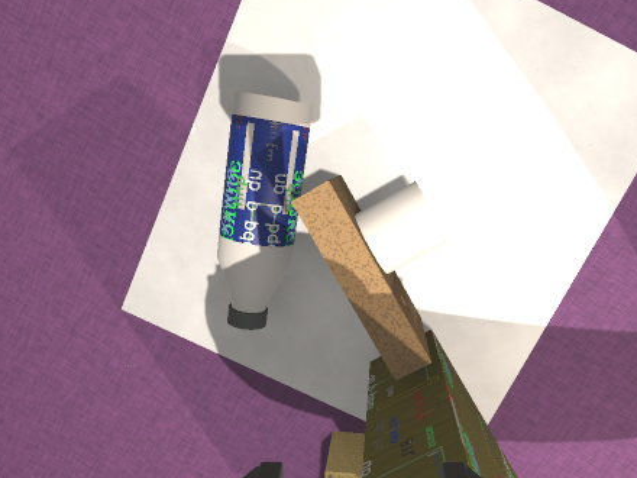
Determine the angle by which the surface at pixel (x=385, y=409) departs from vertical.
~0°
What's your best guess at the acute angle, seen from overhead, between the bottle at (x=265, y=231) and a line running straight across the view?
~81°
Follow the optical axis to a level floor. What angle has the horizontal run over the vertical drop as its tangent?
~12°
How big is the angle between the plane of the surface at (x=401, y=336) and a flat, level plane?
~0°
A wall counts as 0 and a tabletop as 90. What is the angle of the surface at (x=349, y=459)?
~0°
